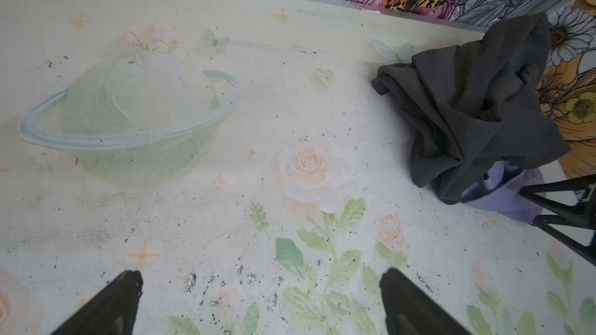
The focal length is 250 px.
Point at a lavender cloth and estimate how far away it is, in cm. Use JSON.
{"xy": [493, 193], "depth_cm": 38.8}
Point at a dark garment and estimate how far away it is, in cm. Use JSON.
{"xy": [464, 90], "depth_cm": 40.0}
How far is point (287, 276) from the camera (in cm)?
31.0
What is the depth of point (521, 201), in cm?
39.9
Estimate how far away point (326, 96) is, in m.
0.428
